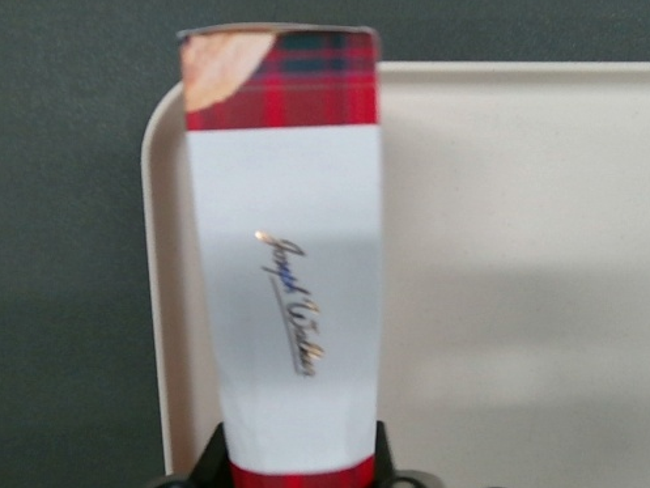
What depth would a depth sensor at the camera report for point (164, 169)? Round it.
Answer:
The camera sees point (164, 169) at a depth of 0.19 metres.
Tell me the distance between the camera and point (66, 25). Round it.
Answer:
From where the picture was taken, point (66, 25) is about 0.19 metres away.
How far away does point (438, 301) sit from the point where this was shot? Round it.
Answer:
Point (438, 301) lies at roughly 0.20 metres from the camera.
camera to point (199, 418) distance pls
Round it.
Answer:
From the look of it, point (199, 418) is 0.20 metres from the camera.
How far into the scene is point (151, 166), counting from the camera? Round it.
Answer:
Along the camera's viewing axis, point (151, 166) is 0.18 metres out.
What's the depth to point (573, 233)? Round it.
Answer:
The distance from the camera to point (573, 233) is 0.20 metres.
